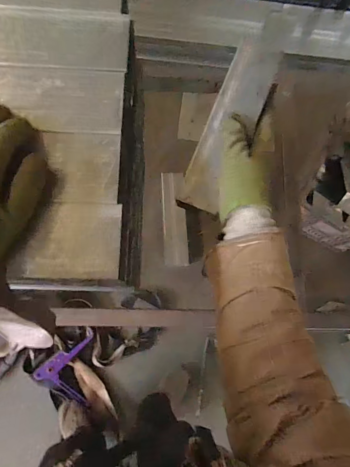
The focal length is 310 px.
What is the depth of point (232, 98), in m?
0.396
